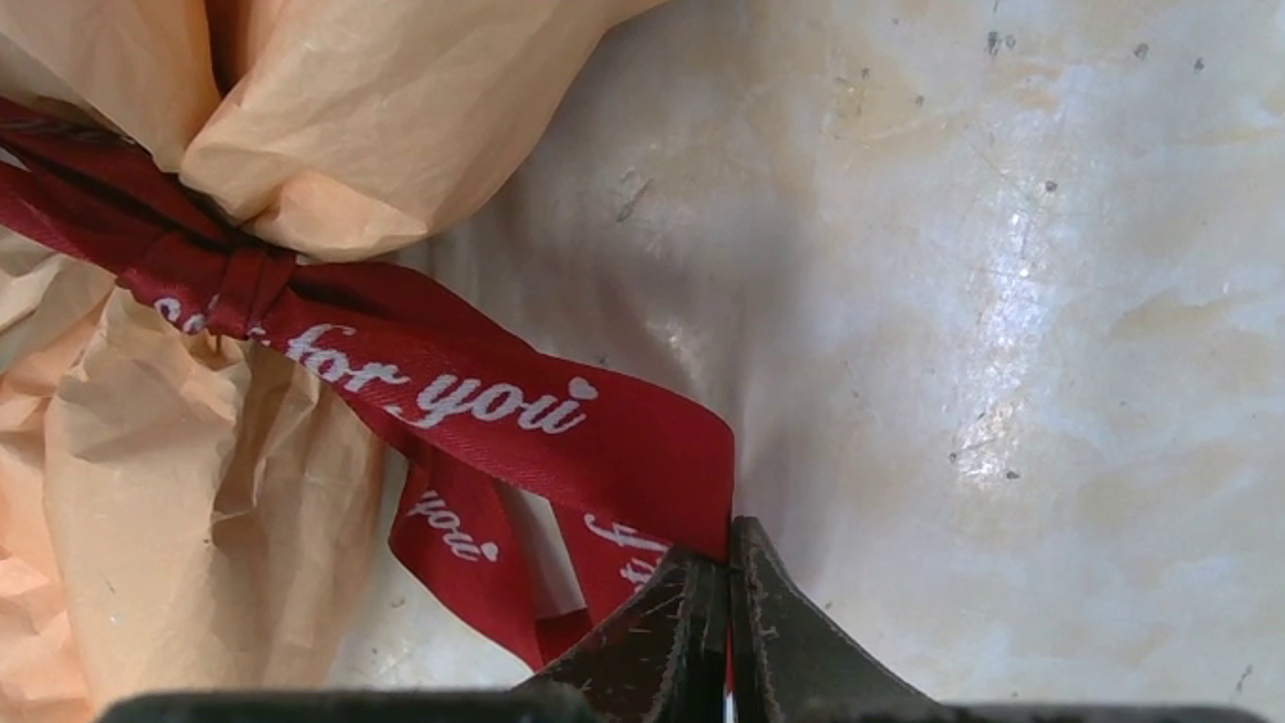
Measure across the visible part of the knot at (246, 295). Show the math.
Real size: about 1.3 cm
Opposite edges: (232, 337), (265, 245)
Size in pixels = sqrt((265 - 232)^2 + (337 - 245)^2) = 98 px
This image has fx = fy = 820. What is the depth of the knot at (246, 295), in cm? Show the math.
Depth = focal length * real size / size in pixels = 820 * 1.3 / 98 = 10.9 cm
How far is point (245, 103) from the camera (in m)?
0.08
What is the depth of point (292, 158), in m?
0.09
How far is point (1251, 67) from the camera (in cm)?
13.8
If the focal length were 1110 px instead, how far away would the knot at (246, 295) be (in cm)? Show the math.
Depth = focal length * real size / size in pixels = 1110 * 1.3 / 98 = 14.7 cm
